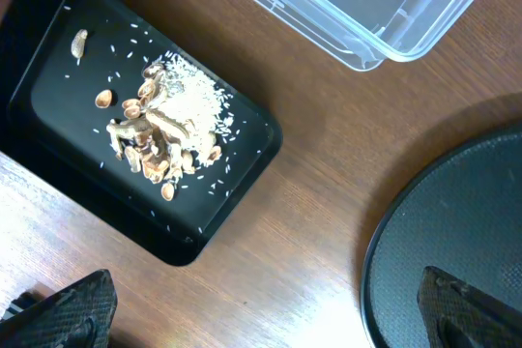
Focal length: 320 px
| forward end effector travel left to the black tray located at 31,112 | 0.259 metres |
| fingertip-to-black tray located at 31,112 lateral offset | Left: 0.258 metres |
